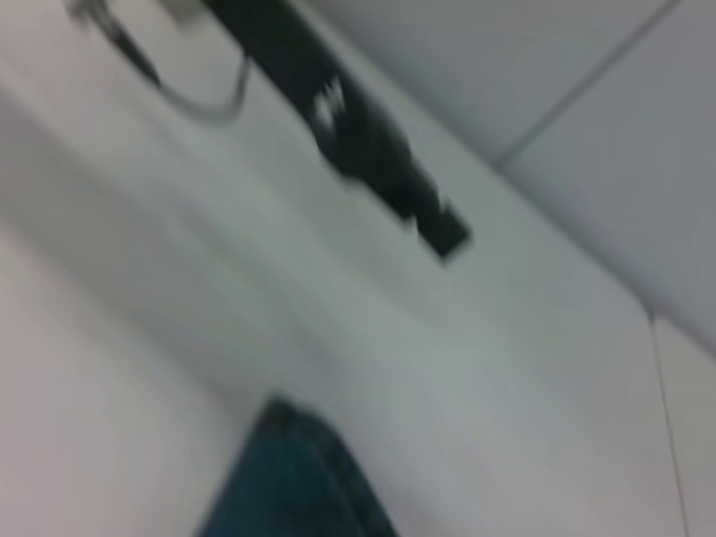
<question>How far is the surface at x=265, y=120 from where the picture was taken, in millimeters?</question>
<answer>approximately 457mm</answer>
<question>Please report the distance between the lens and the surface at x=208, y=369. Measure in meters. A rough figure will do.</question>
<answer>approximately 0.32m</answer>
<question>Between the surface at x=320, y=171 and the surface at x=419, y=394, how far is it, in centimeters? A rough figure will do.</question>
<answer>approximately 15cm</answer>
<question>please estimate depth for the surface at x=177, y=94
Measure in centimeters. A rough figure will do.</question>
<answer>approximately 42cm</answer>
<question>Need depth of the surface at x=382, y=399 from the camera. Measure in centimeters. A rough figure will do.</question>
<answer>approximately 38cm</answer>
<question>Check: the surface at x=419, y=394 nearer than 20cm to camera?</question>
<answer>nope</answer>
